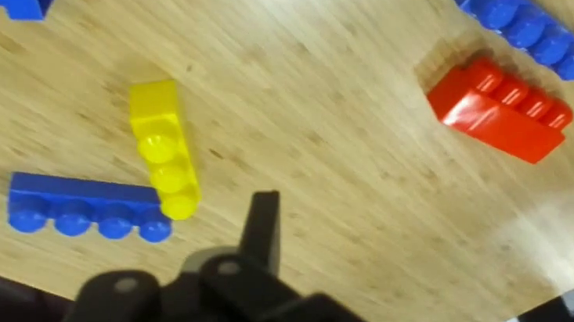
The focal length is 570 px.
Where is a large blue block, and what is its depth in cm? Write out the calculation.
Position in the image: (491, 1)
Edges: (510, 43), (539, 7)
Size in the image = sqrt((539 - 510)**2 + (43 - 7)**2) = 46 px
Real size ~ 3.2 cm
Distance from the camera = focal length * real size / size in the image = 570 * 3.2 / 46 = 39.7 cm
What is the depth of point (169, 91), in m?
0.402
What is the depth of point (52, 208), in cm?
45.0
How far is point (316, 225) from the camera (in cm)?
56.8
